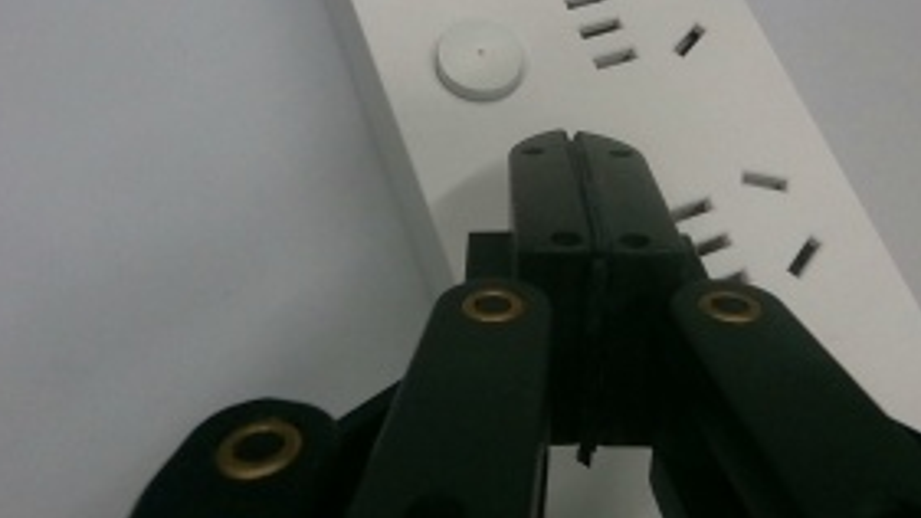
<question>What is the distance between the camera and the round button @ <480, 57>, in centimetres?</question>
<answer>11.6 centimeters</answer>
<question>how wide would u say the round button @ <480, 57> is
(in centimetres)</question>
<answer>1.5 centimeters</answer>
